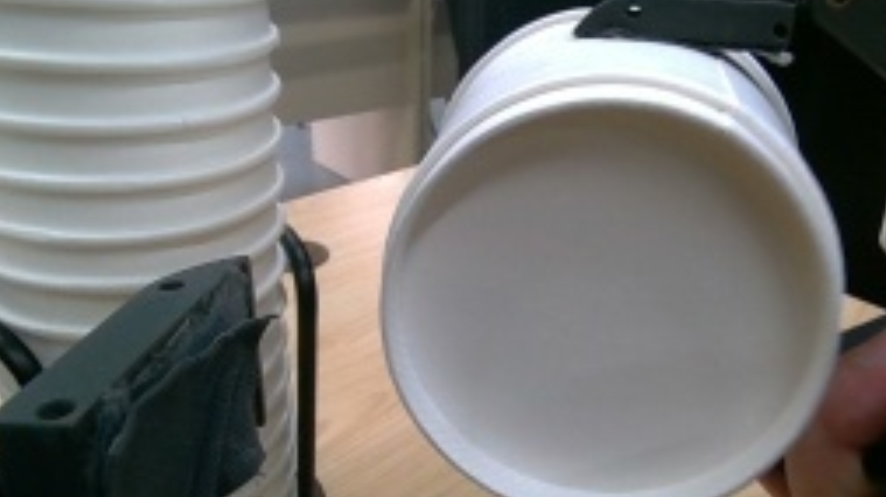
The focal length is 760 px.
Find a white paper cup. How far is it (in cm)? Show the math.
Position in the image: (611, 292)
Edge pixels: (386, 252), (838, 310)
Size in the image = √((838 − 386)² + (310 − 252)²) = 456 px
Real size ≈ 6.3 cm
Distance from the camera = focal length × real size / size in the image = 760 × 6.3 / 456 = 10.5 cm
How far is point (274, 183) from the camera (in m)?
0.224
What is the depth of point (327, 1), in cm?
176.0
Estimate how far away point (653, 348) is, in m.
0.109
